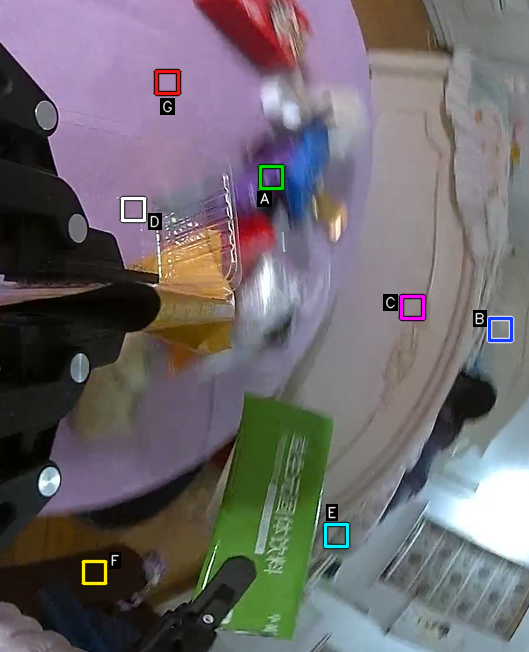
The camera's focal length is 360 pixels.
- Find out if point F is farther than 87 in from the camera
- no
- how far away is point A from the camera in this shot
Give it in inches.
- Close to 8.8 in.
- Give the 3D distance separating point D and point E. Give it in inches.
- Somewhere around 50.9 in.
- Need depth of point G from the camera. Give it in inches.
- About 7.2 in.
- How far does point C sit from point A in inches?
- I get 33.6 in.
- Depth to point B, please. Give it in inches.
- 97.9 in or so.
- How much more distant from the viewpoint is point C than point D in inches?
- Just about 29.9 in.
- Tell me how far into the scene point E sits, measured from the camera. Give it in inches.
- Maybe 44.8 in.
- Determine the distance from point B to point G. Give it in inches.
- roughly 119.4 in
